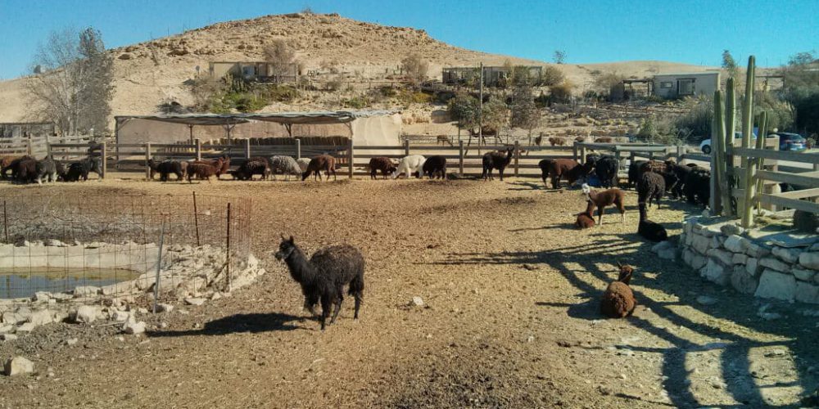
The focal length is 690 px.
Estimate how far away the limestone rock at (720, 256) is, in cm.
931.2
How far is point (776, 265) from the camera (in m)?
8.344
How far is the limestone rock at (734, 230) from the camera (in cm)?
934.0
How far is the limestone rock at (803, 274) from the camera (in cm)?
791.0
